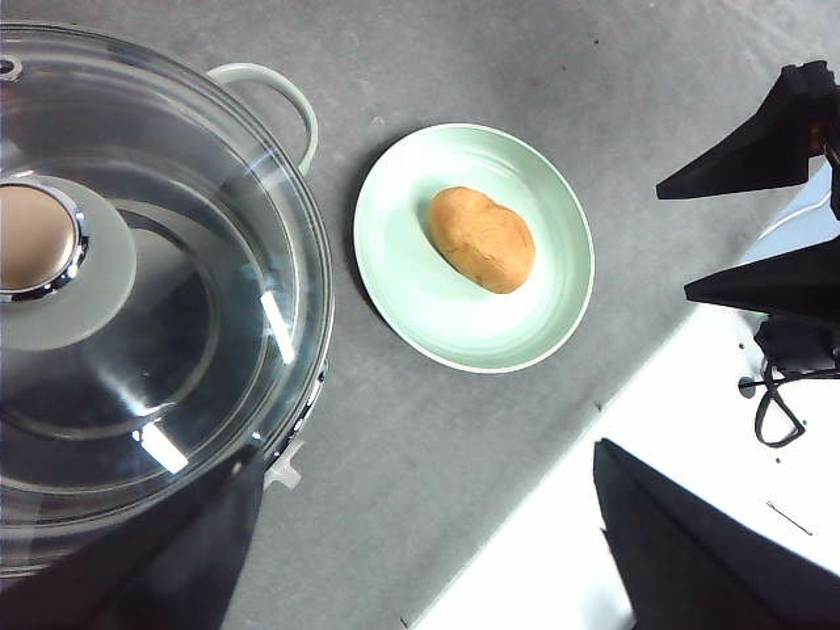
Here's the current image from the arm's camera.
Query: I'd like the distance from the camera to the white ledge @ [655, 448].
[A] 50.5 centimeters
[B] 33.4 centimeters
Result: [A] 50.5 centimeters
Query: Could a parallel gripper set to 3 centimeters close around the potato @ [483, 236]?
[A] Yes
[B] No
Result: [B] No
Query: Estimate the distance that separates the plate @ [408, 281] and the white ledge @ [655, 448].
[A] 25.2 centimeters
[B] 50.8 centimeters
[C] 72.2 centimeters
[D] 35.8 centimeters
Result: [A] 25.2 centimeters
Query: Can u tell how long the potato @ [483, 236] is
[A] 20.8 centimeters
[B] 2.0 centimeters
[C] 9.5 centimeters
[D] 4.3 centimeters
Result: [C] 9.5 centimeters
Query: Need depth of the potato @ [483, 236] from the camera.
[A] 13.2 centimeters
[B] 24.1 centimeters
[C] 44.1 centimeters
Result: [C] 44.1 centimeters
